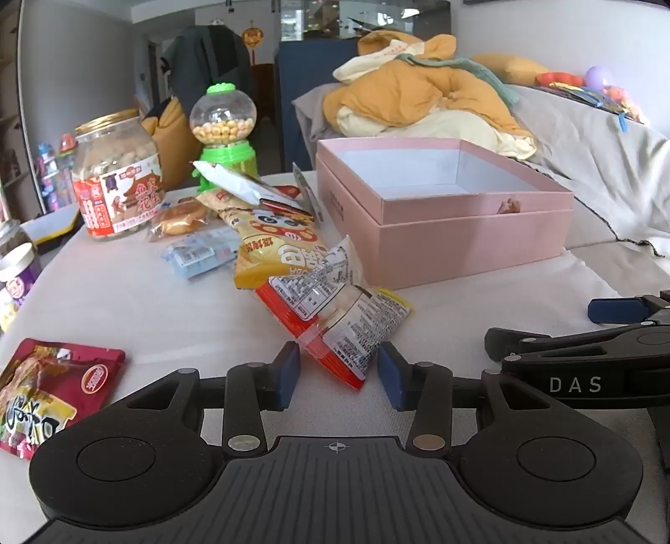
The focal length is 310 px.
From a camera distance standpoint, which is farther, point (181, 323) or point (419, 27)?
point (419, 27)

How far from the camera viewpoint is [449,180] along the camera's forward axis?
39.4cm

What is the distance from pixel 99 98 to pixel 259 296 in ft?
13.25

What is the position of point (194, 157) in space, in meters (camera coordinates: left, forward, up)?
(0.729, 1.420, 0.613)

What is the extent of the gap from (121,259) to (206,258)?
12.3 cm

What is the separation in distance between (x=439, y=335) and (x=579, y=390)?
0.340 ft

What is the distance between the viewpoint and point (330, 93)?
1.17 meters

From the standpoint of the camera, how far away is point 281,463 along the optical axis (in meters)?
0.06

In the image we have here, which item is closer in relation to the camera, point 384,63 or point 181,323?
point 181,323

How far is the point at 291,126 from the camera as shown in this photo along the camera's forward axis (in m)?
1.44

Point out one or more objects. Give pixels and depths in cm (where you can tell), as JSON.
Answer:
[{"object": "cloth-covered desk", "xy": [138, 301], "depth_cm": 20.5}, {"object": "peanut jar", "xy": [114, 176], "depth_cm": 26.3}, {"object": "dark red pouch", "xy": [55, 389]}, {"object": "green candy dispenser", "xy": [223, 138], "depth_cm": 33.9}, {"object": "red-and-white snack packet", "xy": [330, 317], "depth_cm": 15.6}, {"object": "yellow panda bag", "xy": [276, 247], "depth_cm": 18.5}]

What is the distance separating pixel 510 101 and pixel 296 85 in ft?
3.25

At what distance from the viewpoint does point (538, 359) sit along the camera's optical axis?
3.73 inches

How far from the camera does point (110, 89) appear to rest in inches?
103.35

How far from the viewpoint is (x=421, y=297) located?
0.684 feet

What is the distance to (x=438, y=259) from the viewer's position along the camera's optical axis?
21.0 cm

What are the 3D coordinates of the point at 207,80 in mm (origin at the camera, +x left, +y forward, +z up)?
(543, 1053, 826)

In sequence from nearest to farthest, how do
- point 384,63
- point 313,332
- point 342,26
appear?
point 313,332 < point 384,63 < point 342,26
